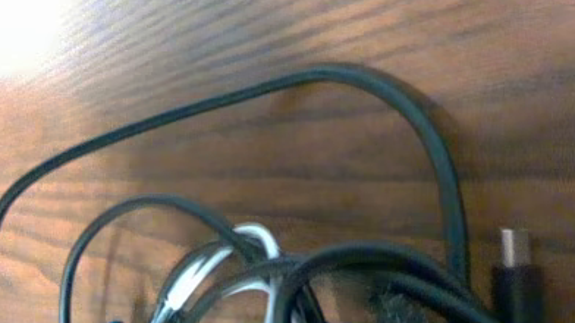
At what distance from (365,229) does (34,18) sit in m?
0.29

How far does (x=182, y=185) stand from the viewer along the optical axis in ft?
0.59

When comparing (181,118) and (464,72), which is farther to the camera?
(181,118)

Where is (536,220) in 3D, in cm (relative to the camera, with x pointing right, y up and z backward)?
(5.2, -1.2, -10.1)

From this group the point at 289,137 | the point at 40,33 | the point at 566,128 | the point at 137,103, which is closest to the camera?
the point at 566,128

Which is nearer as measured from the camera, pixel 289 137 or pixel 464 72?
pixel 464 72

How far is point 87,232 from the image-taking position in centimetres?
22.3

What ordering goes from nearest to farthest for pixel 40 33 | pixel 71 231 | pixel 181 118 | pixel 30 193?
pixel 181 118
pixel 71 231
pixel 30 193
pixel 40 33

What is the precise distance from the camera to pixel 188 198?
0.582 ft

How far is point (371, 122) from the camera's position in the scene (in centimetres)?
13.1

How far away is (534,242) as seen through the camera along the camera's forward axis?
101 millimetres

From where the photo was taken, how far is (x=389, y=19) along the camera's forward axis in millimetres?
132

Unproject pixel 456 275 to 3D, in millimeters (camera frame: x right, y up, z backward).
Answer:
(37, -25, -106)

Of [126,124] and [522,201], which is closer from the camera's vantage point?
[522,201]

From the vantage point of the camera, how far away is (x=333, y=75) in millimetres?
140

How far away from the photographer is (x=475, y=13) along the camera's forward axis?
0.382 ft

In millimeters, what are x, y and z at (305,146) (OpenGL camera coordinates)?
(5, 5, -145)

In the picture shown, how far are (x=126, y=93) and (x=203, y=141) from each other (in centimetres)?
6.5

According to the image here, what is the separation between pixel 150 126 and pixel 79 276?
8.4 cm

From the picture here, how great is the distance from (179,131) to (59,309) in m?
0.12

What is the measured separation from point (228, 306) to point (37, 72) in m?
0.22

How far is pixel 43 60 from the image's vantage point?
0.29m

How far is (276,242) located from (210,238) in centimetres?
3.1
